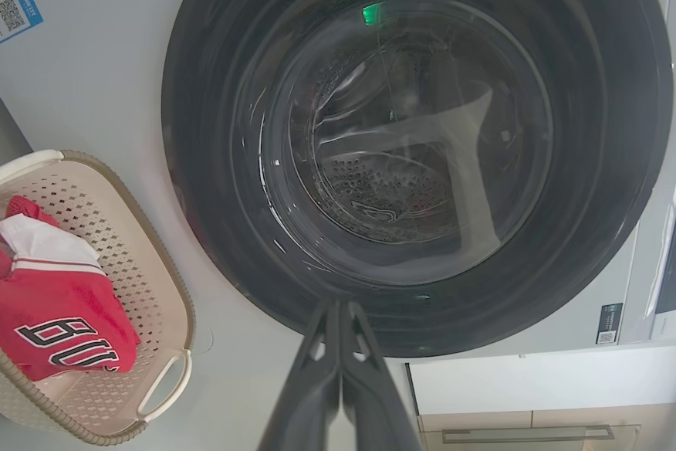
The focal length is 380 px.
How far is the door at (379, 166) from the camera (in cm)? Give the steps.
Actual size: about 44.1 cm
Endpoints: (168, 166), (660, 166)
Size in pixels = 660 - 168 = 492 px
Distance from the camera = focal length * actual size / size in pixels = 380 * 44.1 / 492 = 34.1 cm
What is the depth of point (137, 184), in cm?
42.8
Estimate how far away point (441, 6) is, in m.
0.325
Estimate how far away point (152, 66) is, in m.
0.359
